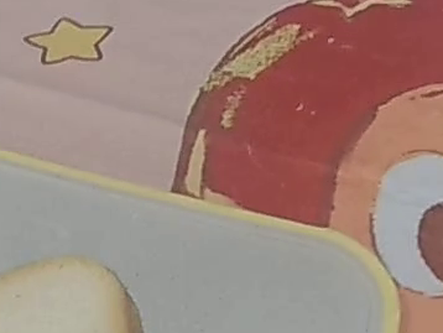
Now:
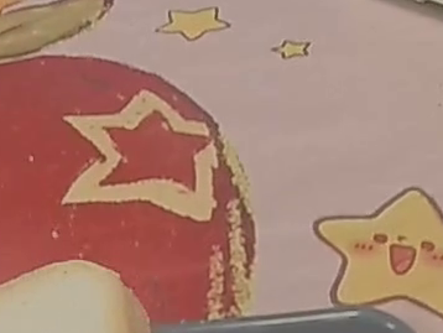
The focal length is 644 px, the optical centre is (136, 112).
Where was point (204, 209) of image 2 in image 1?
out of view
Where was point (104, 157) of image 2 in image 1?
out of view
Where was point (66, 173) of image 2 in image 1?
out of view
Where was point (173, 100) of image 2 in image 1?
out of view
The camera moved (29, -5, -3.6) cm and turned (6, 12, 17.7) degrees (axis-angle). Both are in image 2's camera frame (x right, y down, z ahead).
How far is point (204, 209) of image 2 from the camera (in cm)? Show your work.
Match in image 1: out of view, so can't triangulate
Depth ~ 24.0 cm
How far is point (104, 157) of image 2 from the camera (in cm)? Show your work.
Match in image 1: out of view, so can't triangulate
Depth ~ 27.6 cm
